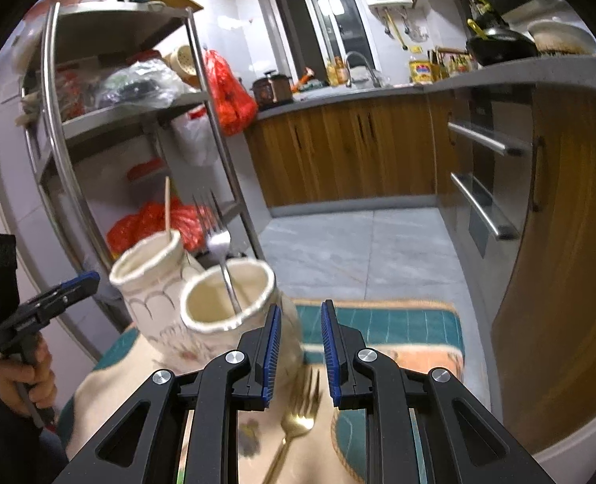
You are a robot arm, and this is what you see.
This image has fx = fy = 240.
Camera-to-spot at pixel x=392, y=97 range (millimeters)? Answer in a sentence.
From the lens, the spot at pixel x=392, y=97 is about 1145 millimetres away.
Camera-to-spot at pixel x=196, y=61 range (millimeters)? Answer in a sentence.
From the lens, the spot at pixel x=196, y=61 is about 614 millimetres away.
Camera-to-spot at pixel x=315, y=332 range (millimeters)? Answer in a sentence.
From the lens, the spot at pixel x=315, y=332 is about 236 millimetres away.
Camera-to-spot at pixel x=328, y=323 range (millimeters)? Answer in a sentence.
From the lens, the spot at pixel x=328, y=323 is about 101 millimetres away.
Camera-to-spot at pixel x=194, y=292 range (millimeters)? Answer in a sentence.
From the lens, the spot at pixel x=194, y=292 is about 187 millimetres away.
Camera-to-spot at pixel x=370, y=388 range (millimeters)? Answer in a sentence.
From the lens, the spot at pixel x=370, y=388 is about 65 millimetres away.
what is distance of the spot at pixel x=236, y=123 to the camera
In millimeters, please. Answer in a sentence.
The distance between the camera and the spot at pixel x=236, y=123 comes out to 1251 millimetres.
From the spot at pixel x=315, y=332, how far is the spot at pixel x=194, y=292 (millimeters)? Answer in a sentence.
In the real scene, the spot at pixel x=315, y=332 and the spot at pixel x=194, y=292 are separated by 126 millimetres, point to point.
